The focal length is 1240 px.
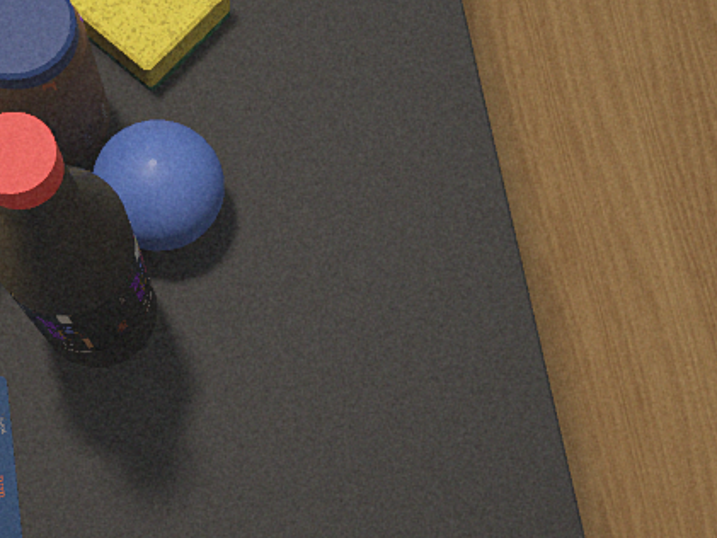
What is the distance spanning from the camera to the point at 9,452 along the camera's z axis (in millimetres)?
628

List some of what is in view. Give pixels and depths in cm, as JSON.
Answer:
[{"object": "bottle", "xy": [62, 244], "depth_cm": 48.2}, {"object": "jar", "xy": [31, 57], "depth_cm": 56.2}]

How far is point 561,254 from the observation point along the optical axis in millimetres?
1377

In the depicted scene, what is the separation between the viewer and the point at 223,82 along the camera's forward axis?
691mm

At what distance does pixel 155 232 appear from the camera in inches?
24.22

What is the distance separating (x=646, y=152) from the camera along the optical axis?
141.8 cm
